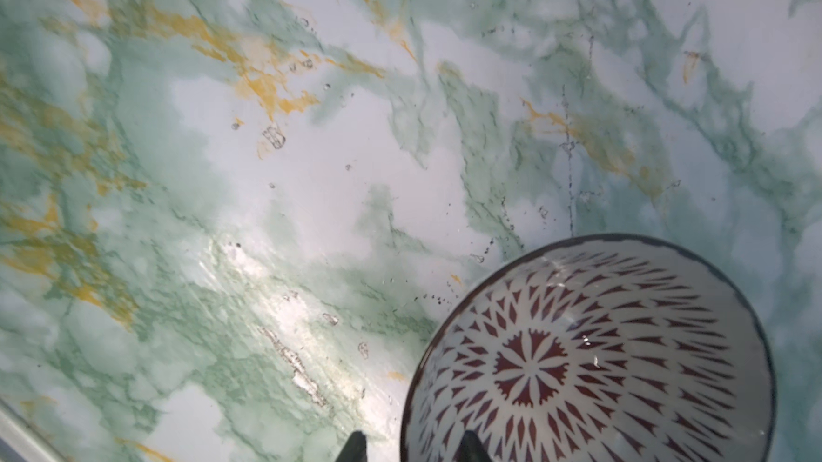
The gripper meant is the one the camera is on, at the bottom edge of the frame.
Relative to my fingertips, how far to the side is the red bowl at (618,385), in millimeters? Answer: I'd say 88 mm to the right.
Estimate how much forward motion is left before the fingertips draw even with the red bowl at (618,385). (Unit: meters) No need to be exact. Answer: About 0.03 m.
